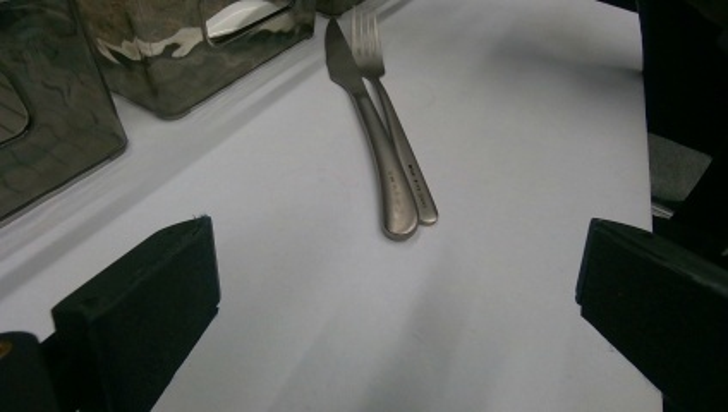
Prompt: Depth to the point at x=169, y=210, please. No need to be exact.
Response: 17 cm

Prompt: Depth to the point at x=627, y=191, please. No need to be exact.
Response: 23 cm

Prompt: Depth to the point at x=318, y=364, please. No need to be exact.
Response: 14 cm

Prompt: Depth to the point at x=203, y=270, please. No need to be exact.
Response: 8 cm

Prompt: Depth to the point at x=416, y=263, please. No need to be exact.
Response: 17 cm

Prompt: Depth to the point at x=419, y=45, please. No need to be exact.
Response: 31 cm

